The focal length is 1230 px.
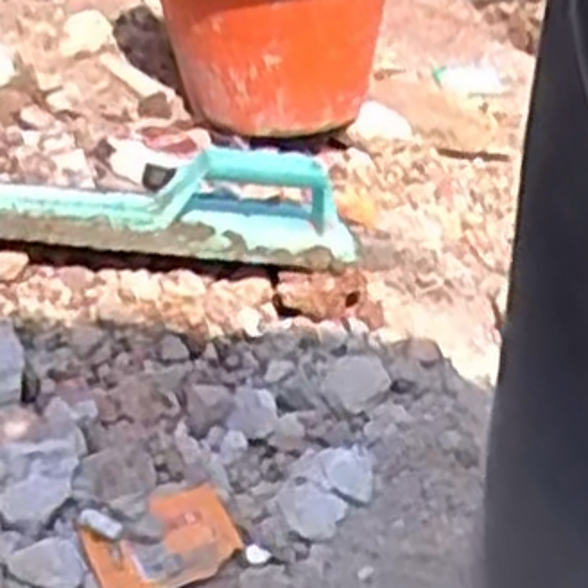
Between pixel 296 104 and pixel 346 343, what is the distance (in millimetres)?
256

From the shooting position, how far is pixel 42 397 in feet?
2.46

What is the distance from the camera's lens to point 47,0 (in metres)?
1.14

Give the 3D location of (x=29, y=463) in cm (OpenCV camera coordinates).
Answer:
(-14.3, 9.1, 68.3)

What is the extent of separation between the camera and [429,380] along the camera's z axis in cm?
82.6

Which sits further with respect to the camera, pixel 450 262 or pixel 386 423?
pixel 450 262

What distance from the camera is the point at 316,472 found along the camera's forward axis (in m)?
0.72

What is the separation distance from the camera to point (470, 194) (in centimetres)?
106.8

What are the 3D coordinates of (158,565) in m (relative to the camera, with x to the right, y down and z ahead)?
(-0.070, 0.141, 0.660)

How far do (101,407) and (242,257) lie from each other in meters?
0.15

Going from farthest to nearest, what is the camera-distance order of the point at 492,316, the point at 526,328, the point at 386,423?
the point at 492,316, the point at 386,423, the point at 526,328

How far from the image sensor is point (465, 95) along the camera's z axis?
4.329 ft

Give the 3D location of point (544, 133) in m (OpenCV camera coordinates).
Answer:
(0.052, -0.034, 0.256)

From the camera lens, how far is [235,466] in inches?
29.01

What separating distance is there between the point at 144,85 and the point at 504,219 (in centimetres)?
33.3

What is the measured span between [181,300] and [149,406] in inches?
3.36

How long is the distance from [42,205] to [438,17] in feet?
2.68

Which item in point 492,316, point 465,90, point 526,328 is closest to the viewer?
point 526,328

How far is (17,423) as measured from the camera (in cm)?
71.1

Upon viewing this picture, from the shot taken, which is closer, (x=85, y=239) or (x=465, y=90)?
(x=85, y=239)

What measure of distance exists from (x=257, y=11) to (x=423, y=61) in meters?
0.51

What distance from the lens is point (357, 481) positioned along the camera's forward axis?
724 millimetres

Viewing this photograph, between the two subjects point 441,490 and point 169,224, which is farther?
point 169,224
